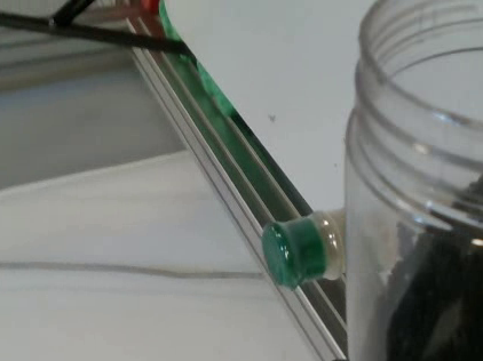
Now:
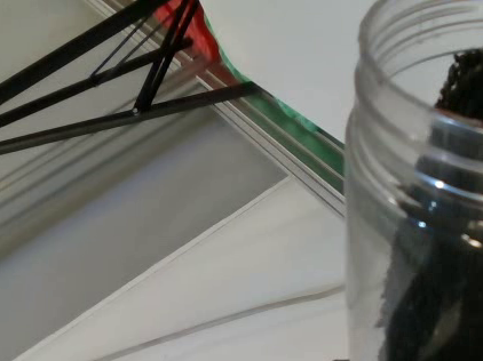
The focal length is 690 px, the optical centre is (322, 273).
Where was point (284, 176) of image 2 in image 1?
[182, 149]
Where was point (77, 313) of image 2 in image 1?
out of view
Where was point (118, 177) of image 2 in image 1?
[5, 87]
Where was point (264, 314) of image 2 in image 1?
[113, 276]
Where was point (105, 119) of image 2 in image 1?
[15, 19]
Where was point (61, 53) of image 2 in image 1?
out of view
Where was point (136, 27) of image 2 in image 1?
out of view
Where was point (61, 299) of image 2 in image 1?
out of view
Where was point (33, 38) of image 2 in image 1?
out of view
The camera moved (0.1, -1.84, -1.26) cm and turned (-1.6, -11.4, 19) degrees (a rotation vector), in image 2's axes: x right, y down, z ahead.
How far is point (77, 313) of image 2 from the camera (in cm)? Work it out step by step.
Same point in image 1: out of view, so can't triangulate
Depth by eye ≈ 91.8 cm
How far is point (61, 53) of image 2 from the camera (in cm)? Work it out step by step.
Same point in image 1: out of view, so can't triangulate
Depth by eye ≈ 83.9 cm
